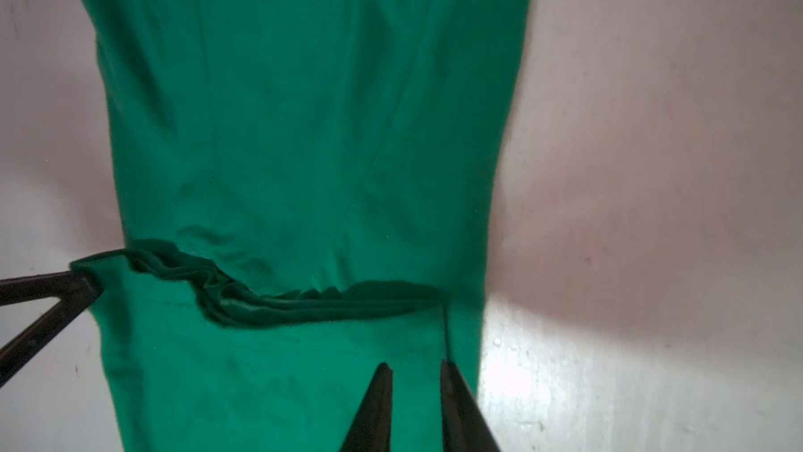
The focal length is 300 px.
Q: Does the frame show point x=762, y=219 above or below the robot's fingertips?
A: Point x=762, y=219 appears above the robot's fingertips in the frame.
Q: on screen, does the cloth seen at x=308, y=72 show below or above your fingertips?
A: The cloth seen at x=308, y=72 appears above the fingertips in the 2D image.
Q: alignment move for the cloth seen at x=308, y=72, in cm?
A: Correction is 4.3 cm left and 7.8 cm up.
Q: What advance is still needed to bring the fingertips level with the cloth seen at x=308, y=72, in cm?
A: Still 7.4 cm.
